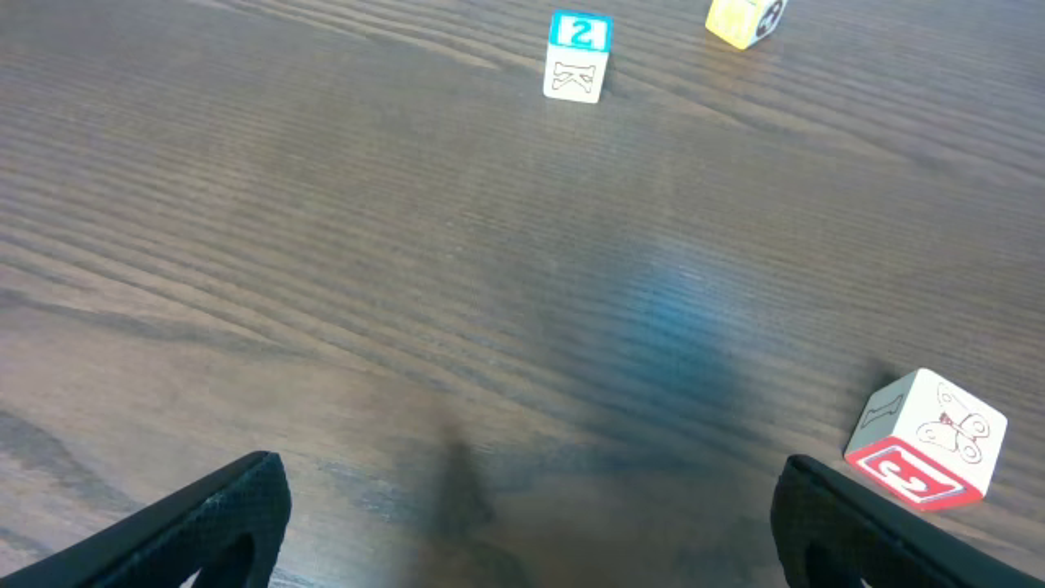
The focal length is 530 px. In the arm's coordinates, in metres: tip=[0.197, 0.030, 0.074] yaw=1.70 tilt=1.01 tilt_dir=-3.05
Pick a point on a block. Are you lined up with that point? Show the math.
Block: at (923, 448)
Going straight down, the gripper lands at: (504, 541)
Gap right in the image ≈ 0.128 m
Gap up in the image ≈ 0.025 m
Image right, in the arm's axes = (cos(yaw), sin(yaw)) = (cos(1.70), sin(1.70)) = (-0.129, 0.992)
Image up, in the arm's axes = (-sin(yaw), cos(yaw)) = (-0.992, -0.129)
Move = gap right × image right + gap up × image up = 0.128 × (-0.129, 0.992) + 0.025 × (-0.992, -0.129) = (-0.041, 0.124) m
Goal = tip + move = (0.197, 0.030) + (-0.041, 0.124) = (0.156, 0.154) m
Distance to move = √((-0.041)² + 0.124²) = 0.131 m
Lined up (within 0.02 m)? 0.131 ≥ 0.02, so no
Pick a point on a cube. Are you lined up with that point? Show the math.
Cube: at (745, 25)
Going straight down, the gripper lands at: (504, 541)
Gap right in the image ≈ 0.126 m
Gap up in the image ≈ 0.265 m
Image right, in the arm's axes = (cos(yaw), sin(yaw)) = (cos(1.70), sin(1.70)) = (-0.129, 0.992)
Image up, in the arm's axes = (-sin(yaw), cos(yaw)) = (-0.992, -0.129)
Move = gap right × image right + gap up × image up = 0.126 × (-0.129, 0.992) + 0.265 × (-0.992, -0.129) = (-0.279, 0.091) m
Goal = tip + move = (0.197, 0.030) + (-0.279, 0.091) = (-0.082, 0.121) m
Distance to move = √((-0.279)² + 0.091²) = 0.293 m
Lined up (within 0.02 m)? 0.293 ≥ 0.02, so no
